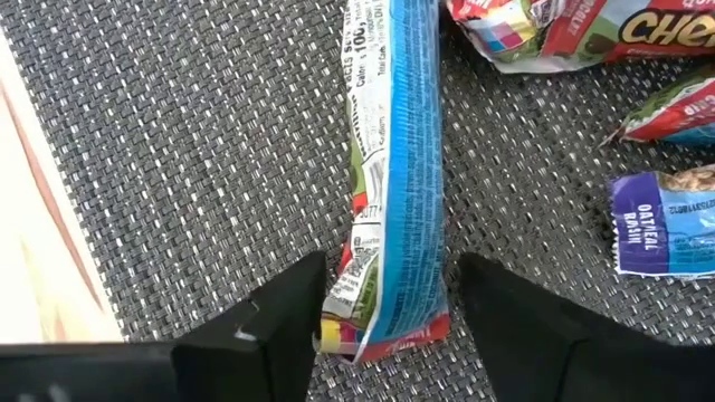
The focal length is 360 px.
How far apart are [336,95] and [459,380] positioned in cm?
9.8

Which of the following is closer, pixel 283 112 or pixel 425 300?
pixel 425 300

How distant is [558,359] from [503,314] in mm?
18

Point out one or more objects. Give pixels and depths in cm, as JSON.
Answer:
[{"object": "grey woven mat", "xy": [169, 146], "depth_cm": 11.8}, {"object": "blue granola bar", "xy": [402, 168], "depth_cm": 8.7}]

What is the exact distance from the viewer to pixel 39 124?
120 mm

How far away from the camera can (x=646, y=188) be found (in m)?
0.100

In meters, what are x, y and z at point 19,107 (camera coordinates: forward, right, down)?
(0.121, -0.115, -0.033)

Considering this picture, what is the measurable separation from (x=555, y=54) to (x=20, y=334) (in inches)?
7.28

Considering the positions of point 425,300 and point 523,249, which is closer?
point 425,300

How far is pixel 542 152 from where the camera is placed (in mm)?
117

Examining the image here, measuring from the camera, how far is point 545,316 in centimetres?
6.6

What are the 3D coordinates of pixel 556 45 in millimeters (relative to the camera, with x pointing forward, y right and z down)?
(106, 58, -47)

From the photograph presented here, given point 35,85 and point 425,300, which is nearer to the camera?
point 425,300

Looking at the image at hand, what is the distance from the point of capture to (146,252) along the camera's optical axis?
11.4 centimetres

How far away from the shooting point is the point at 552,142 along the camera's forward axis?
0.389 ft

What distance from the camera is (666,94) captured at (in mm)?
103

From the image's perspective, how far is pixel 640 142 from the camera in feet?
0.383

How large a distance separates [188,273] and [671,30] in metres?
0.151
